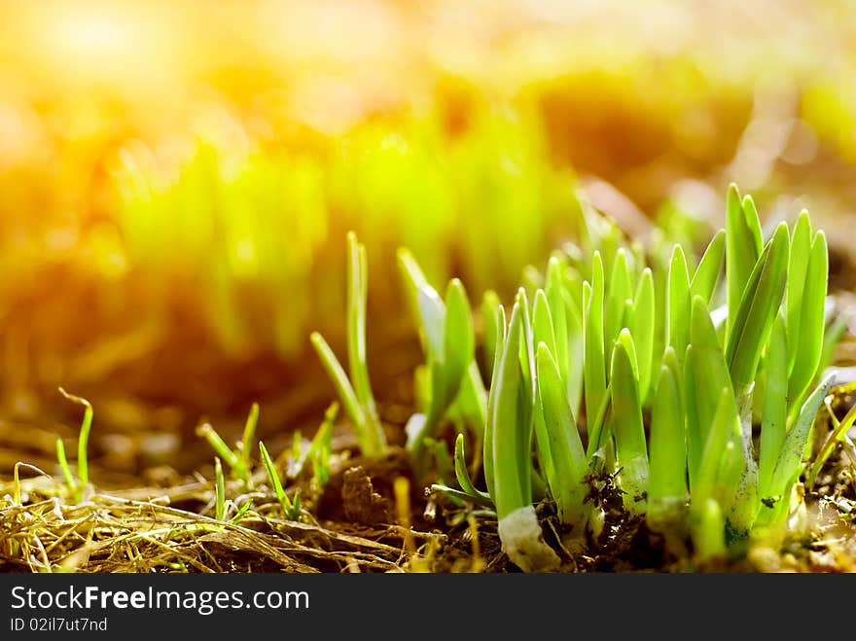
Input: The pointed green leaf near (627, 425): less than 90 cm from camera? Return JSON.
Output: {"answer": true}
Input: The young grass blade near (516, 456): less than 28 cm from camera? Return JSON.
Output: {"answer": false}
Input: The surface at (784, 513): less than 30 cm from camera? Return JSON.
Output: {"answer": false}
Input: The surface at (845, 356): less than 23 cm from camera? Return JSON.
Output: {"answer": false}
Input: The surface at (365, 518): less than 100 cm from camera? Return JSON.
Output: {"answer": true}
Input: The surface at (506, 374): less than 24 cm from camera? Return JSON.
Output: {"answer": false}
